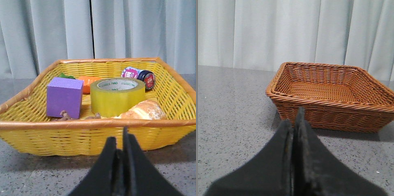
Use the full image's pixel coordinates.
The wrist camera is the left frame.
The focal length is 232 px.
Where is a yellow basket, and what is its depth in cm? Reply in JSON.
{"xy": [24, 116], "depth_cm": 37.0}
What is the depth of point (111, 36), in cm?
74.9
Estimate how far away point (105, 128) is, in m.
0.27
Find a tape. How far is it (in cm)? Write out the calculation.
Pixel: (117, 95)
Endpoints: (91, 99), (145, 94)
Size in the image = sqrt((145 - 91)^2 + (99 - 94)^2) = 54 px
Actual size: about 10.3 cm
Depth = focal length * actual size / size in the image = 232 * 10.3 / 54 = 44.3 cm
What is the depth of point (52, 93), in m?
0.41
